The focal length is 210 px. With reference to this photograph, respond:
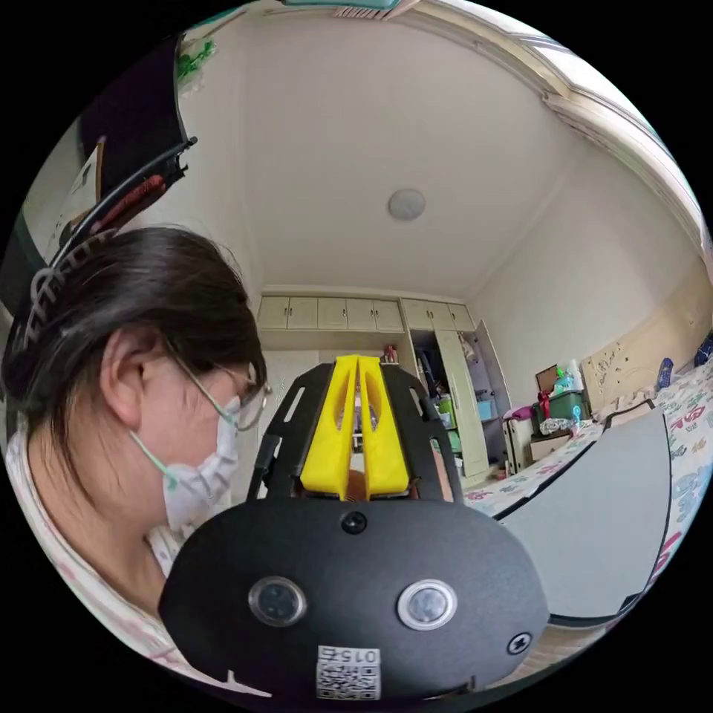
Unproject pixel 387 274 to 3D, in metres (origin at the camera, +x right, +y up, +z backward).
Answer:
(0.591, 1.544, -3.586)

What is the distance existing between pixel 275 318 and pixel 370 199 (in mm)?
2304

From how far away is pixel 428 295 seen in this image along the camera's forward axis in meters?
4.206

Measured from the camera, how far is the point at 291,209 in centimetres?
227.8

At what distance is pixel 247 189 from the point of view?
1891 mm

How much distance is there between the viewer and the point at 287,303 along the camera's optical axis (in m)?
3.459

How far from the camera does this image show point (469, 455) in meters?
3.038

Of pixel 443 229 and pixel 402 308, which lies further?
pixel 402 308

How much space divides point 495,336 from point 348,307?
295.2cm

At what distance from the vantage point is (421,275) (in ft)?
12.033

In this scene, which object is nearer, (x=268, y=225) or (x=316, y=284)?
(x=268, y=225)

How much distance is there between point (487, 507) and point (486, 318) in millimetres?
4098

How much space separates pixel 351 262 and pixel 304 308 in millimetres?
1109

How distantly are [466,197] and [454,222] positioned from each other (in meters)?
0.465

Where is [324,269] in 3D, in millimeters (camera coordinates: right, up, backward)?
(-510, 1519, -3340)

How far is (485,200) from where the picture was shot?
2194 mm

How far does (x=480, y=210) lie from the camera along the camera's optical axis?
2.372 meters

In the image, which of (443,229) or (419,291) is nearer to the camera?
(443,229)

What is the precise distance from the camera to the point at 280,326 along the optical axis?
10.728 ft

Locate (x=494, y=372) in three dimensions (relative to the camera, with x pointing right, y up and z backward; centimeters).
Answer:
(274.4, -23.6, -360.8)

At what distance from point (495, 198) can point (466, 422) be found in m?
3.648
